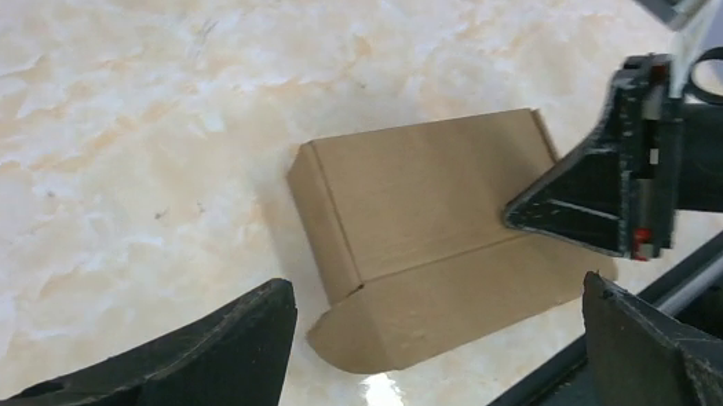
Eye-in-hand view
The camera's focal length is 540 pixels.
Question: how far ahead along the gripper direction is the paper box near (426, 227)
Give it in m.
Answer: 0.125 m

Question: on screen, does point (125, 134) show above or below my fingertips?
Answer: above

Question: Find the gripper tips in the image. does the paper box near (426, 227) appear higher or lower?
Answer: higher

